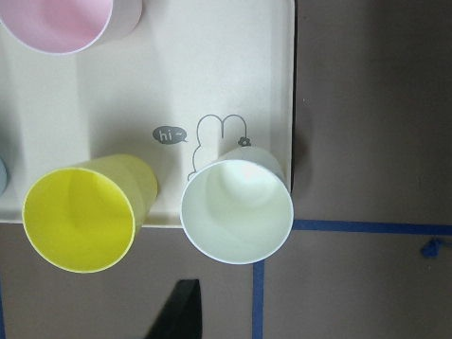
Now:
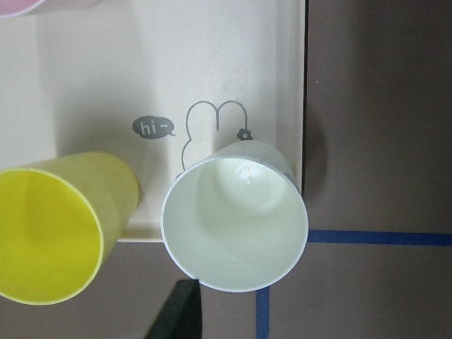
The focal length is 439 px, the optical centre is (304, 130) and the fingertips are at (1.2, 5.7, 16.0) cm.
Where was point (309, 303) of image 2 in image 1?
[297, 280]
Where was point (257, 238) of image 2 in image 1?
[253, 224]
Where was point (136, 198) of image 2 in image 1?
[156, 192]
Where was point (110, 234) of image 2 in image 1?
[138, 221]
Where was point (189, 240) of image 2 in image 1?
[201, 225]
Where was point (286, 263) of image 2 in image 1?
[276, 243]
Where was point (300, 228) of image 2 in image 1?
[287, 217]
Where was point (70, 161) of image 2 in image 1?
[108, 162]
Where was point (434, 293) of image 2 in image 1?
[401, 273]
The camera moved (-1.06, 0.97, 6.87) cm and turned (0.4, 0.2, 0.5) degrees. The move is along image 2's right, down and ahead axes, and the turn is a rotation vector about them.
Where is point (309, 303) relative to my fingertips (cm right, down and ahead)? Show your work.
Match in image 1: (297, 280)
Lens distortion: small
Without the rotation = (297, 280) rotated by (-0.4, -0.2, -0.5) degrees = (297, 284)
Parallax in y = 284 - 303 = -19 px
Pixels from centre = 284 - 130 = 154 px
Depth = (focal length * move down - pixels from centre * move ahead) / parallax = (439 * 0.97 - 154 * 6.87) / (-19) = (425.83 - 1057.98) / (-19) = -632.15 / (-19) = 33.3 cm
Right of the camera = (x - centre x) * depth / focal length = (309 - 304) * 33.3 / 439 = 0.4 cm
Down from the camera = (y - centre y) * depth / focal length = (303 - 130) * 33.3 / 439 = 13.1 cm
Offset = (right, down, depth) - fingertips = (0.4, 13.1, 33.3) - (1.2, 5.7, 16.0) = (-0.8, 7.4, 17.3) cm
Would the fingertips close on that exact spot? no
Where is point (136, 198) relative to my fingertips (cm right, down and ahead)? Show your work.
Match in image 1: (156, 192)
Lens distortion: small
Without the rotation = (156, 192) rotated by (-0.4, -0.2, -0.5) degrees = (155, 197)
Parallax in x = 155 - 136 = 19 px
Pixels from centre = 155 - 304 = -149 px
Depth = (focal length * move right - pixels from centre * move ahead) / parallax = (439 * (-1.06) - (-149) * 6.87) / 19 = (-465.34 - (-1023.63)) / 19 = 558.29 / 19 = 29.4 cm
Right of the camera = (x - centre x) * depth / focal length = (136 - 304) * 29.4 / 439 = -11.3 cm
Down from the camera = (y - centre y) * depth / focal length = (198 - 130) * 29.4 / 439 = 4.6 cm
Offset = (right, down, depth) - fingertips = (-11.3, 4.6, 29.4) - (1.2, 5.7, 16.0) = (-12.5, -1.1, 13.4) cm
Would the fingertips close on that exact spot? no
